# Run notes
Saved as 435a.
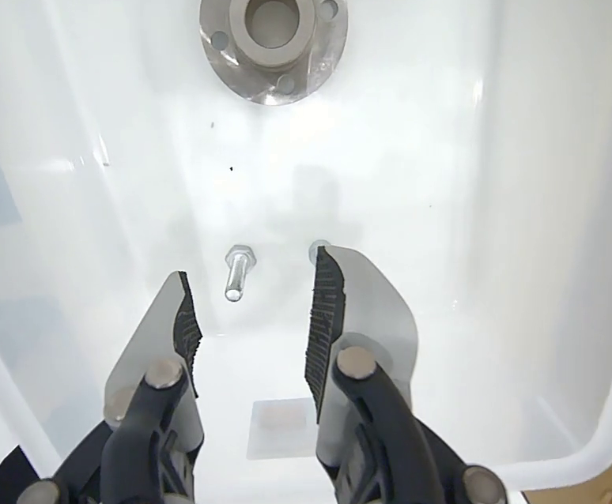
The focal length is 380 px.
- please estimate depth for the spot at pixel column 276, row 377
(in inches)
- 8.9 inches
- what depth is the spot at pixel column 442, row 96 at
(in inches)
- 6.6 inches
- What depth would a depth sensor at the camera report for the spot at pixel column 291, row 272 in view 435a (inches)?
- 7.8 inches
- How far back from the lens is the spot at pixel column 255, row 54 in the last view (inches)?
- 5.3 inches
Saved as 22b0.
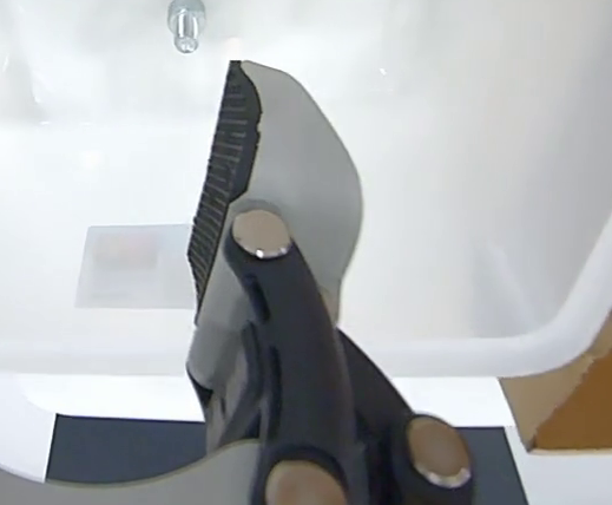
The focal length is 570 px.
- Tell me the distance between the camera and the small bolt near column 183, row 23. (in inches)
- 6.7 inches
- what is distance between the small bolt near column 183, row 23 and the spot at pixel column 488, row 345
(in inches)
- 4.8 inches
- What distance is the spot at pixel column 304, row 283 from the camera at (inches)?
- 3.5 inches
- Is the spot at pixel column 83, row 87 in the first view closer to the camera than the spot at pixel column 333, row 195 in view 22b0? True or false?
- false
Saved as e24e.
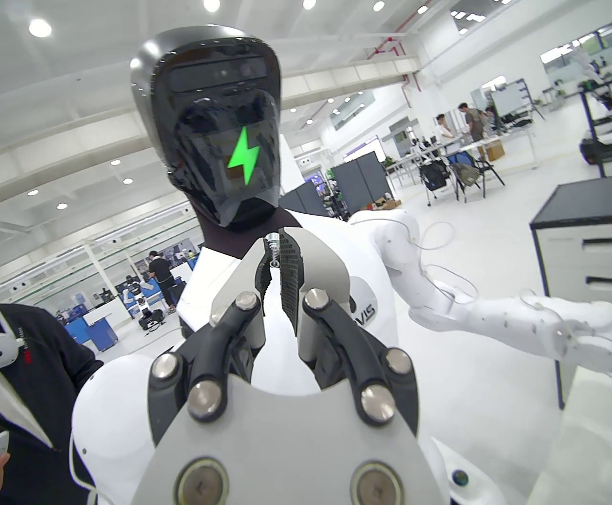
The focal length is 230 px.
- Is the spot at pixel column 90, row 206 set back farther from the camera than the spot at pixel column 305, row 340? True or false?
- true
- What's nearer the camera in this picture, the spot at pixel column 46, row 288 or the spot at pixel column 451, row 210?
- the spot at pixel column 451, row 210
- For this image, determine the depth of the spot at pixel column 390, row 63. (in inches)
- 223.2 inches
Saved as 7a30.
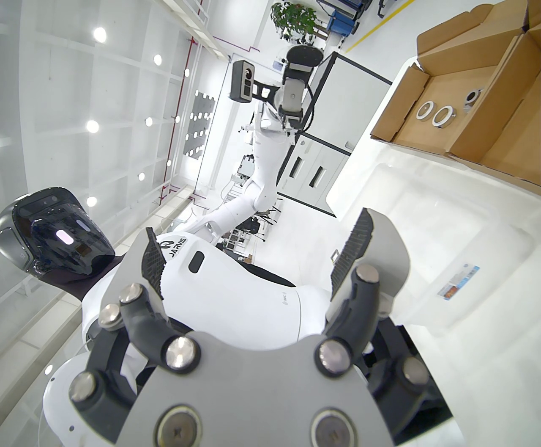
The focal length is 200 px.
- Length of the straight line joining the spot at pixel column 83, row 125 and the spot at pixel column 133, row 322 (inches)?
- 188.2 inches
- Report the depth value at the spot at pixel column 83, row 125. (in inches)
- 134.4 inches
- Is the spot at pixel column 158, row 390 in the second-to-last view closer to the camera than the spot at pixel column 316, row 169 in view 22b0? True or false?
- true
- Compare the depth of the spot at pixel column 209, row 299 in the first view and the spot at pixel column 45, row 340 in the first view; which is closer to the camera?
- the spot at pixel column 45, row 340 in the first view
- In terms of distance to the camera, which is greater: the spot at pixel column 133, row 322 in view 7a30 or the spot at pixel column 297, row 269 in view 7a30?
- the spot at pixel column 297, row 269 in view 7a30
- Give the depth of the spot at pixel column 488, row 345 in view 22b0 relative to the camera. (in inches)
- 6.7 inches
